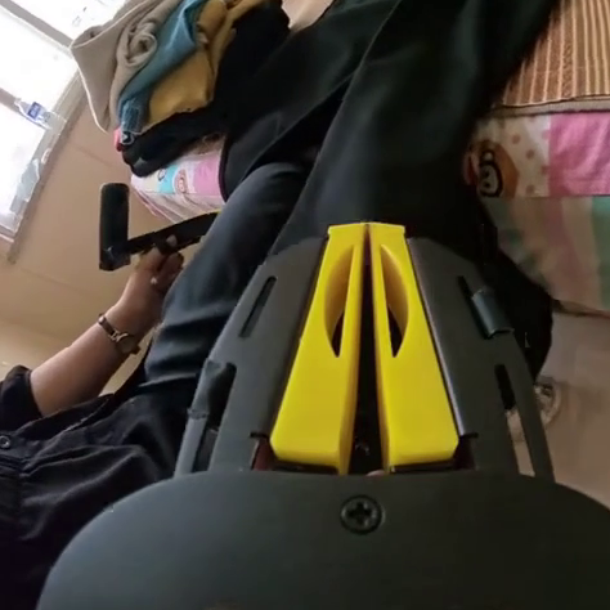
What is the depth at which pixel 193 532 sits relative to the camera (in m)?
0.05

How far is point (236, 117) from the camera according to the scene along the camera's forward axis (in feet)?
1.96

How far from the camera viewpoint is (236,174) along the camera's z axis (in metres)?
0.56

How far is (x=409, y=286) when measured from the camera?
9.1 centimetres

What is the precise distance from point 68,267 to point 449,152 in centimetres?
159.3

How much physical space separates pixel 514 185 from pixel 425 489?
0.31m

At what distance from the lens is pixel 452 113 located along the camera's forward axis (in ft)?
0.80

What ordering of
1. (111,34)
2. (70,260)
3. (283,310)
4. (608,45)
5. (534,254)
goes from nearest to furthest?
(283,310), (608,45), (534,254), (111,34), (70,260)

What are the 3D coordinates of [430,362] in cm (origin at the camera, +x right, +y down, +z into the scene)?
(2.7, 1.3, 7.5)

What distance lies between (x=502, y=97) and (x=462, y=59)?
0.05 metres

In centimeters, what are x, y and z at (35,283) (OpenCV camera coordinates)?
(-114.0, -3.7, 130.4)

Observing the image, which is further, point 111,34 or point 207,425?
point 111,34

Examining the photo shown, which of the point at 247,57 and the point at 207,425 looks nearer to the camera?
the point at 207,425

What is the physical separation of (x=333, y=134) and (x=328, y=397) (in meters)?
0.27

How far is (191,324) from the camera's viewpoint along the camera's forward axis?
0.38 m

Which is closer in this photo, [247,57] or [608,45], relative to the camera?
[608,45]

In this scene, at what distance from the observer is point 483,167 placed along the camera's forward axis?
28.4cm

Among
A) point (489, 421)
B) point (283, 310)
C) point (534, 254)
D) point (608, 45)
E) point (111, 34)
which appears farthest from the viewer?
point (111, 34)

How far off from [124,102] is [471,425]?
0.75m

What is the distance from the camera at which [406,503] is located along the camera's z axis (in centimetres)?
5.0

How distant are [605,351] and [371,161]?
0.69 metres

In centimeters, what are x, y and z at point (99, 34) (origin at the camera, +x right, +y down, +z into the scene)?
(-38.9, -44.8, 46.6)

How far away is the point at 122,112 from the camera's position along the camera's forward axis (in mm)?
582
